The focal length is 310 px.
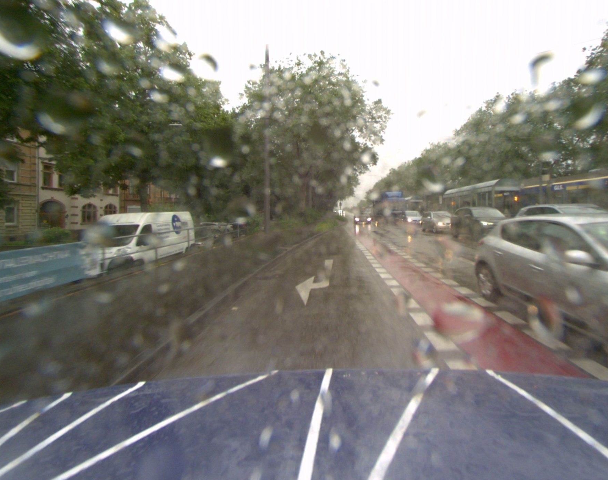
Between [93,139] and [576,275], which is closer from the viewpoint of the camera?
[576,275]

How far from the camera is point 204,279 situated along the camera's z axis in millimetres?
7724

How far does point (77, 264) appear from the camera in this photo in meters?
6.34

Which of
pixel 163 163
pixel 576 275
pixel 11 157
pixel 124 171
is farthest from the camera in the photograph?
pixel 124 171

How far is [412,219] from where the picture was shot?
26924mm

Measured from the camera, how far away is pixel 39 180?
30617 mm

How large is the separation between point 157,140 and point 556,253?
22.9 m

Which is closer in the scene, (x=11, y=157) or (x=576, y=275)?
(x=576, y=275)

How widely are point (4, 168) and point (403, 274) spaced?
19.2m

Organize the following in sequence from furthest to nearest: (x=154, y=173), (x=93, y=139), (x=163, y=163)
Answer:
(x=154, y=173), (x=163, y=163), (x=93, y=139)

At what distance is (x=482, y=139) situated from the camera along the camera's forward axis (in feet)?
149

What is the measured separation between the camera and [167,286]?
7.10 m

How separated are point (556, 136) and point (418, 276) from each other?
4074cm

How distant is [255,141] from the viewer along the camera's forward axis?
3179 cm

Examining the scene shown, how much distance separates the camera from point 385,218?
116 feet

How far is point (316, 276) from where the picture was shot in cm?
829

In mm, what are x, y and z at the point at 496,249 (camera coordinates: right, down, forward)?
(3139, 165, 4860)

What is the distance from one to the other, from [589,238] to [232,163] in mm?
31935

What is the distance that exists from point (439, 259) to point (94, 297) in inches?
375

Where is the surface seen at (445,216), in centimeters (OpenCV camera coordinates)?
(988, -161, 2080)

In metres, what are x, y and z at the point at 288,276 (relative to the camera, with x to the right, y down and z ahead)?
(-0.35, 0.94, 8.34)

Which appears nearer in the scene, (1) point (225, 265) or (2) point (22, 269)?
(2) point (22, 269)

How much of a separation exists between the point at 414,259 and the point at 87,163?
13.1 meters
